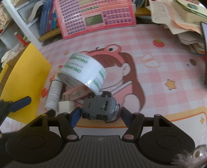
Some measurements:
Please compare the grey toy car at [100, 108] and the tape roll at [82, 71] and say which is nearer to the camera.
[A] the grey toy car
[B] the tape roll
[A] the grey toy car
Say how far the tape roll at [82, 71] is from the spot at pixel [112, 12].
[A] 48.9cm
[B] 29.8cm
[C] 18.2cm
[B] 29.8cm
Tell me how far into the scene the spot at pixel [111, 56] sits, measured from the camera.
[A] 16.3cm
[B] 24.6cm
[B] 24.6cm
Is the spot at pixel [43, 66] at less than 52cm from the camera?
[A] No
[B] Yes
[B] Yes
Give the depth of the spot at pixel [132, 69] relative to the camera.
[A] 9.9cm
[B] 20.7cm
[B] 20.7cm
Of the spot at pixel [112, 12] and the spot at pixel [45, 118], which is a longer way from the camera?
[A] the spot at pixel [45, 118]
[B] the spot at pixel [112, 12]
[B] the spot at pixel [112, 12]
